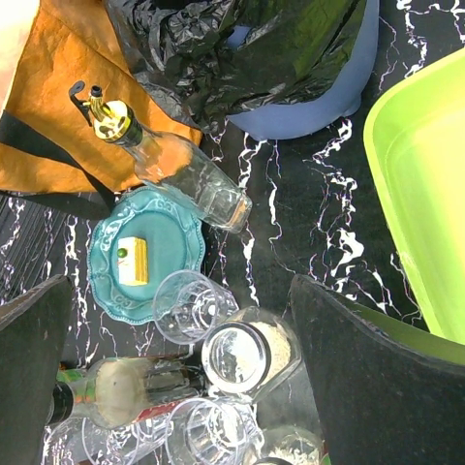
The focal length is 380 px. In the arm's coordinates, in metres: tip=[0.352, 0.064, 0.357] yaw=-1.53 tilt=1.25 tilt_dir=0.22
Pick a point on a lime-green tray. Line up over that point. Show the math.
Lime-green tray: at (429, 126)
Where the gripper would land: (329, 339)
Offset right in the picture: about 0.141 m
Offset up in the picture: about 0.223 m
Picture right, in the arm's axes = (cos(yaw), sin(yaw)) = (cos(-1.53), sin(-1.53)) = (0.041, -0.999)
Picture up, in the arm's axes = (-sin(yaw), cos(yaw)) = (0.999, 0.041)
Move = offset right * picture right + offset up * picture up = 0.141 * (0.041, -0.999) + 0.223 * (0.999, 0.041) = (0.229, -0.132) m
New position = tip + move = (0.352, 0.064) + (0.229, -0.132) = (0.581, -0.068) m
Distance to move = sqrt(0.229^2 + (-0.132)^2) = 0.264 m
Already lined up (within 0.02 m)? 0.264 >= 0.02, so no
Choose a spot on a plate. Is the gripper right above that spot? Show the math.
Plate: at (145, 215)
Where the gripper would land: (329, 339)
Offset right in the picture: about -0.243 m
Offset up in the picture: about 0.194 m
Picture right, in the arm's axes = (cos(yaw), sin(yaw)) = (cos(-1.53), sin(-1.53)) = (0.041, -0.999)
Picture up, in the arm's axes = (-sin(yaw), cos(yaw)) = (0.999, 0.041)
Move = offset right * picture right + offset up * picture up = -0.243 * (0.041, -0.999) + 0.194 * (0.999, 0.041) = (0.184, 0.251) m
New position = tip + move = (0.352, 0.064) + (0.184, 0.251) = (0.536, 0.315) m
Distance to move = sqrt(0.184^2 + 0.251^2) = 0.311 m
Lined up (within 0.02 m)? 0.311 >= 0.02, so no
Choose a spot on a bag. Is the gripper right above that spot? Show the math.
Bag: at (201, 79)
Where the gripper would land: (329, 339)
Offset right in the picture: about -0.033 m
Offset up in the picture: about 0.188 m
Picture right, in the arm's axes = (cos(yaw), sin(yaw)) = (cos(-1.53), sin(-1.53)) = (0.041, -0.999)
Picture up, in the arm's axes = (-sin(yaw), cos(yaw)) = (0.999, 0.041)
Move = offset right * picture right + offset up * picture up = -0.033 * (0.041, -0.999) + 0.188 * (0.999, 0.041) = (0.186, 0.041) m
New position = tip + move = (0.352, 0.064) + (0.186, 0.041) = (0.538, 0.105) m
Distance to move = sqrt(0.186^2 + 0.041^2) = 0.190 m
Lined up (within 0.02 m)? 0.190 >= 0.02, so no
